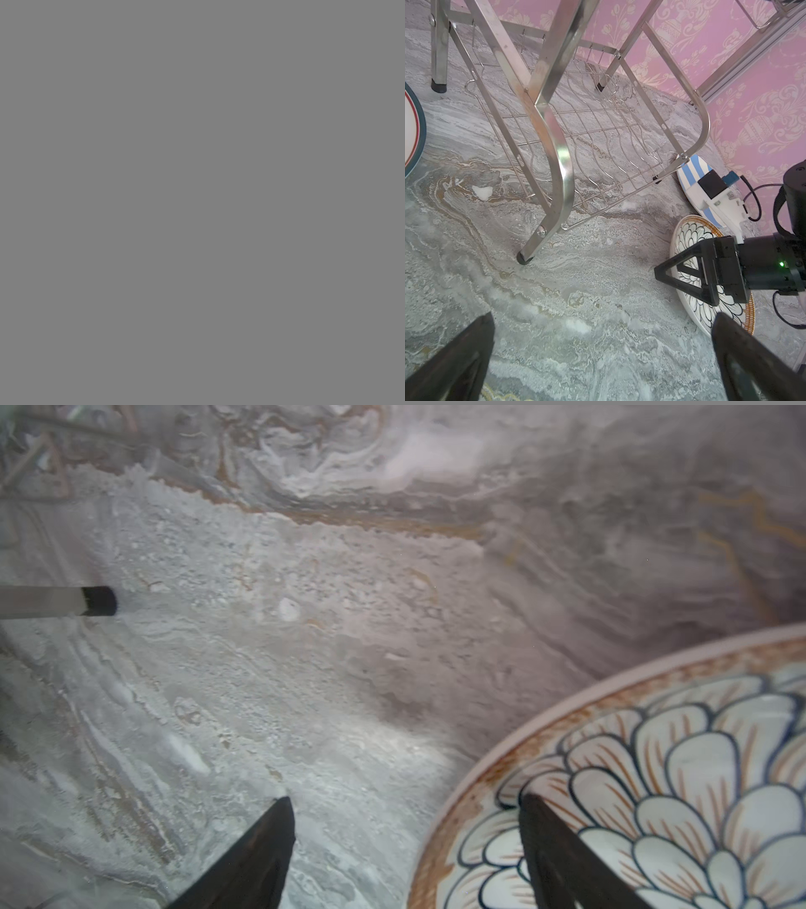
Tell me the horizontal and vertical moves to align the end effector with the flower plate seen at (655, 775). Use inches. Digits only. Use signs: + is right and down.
[3.2, -0.5]

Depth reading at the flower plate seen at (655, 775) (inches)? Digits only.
3.6

